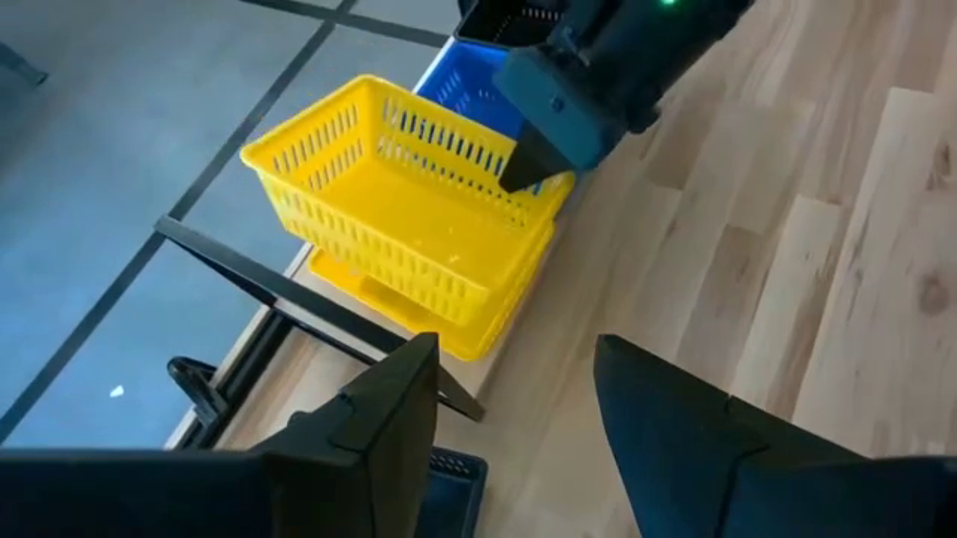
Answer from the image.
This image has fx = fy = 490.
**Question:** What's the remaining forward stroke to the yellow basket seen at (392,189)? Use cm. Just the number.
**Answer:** 28.6

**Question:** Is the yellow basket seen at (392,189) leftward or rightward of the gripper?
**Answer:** left

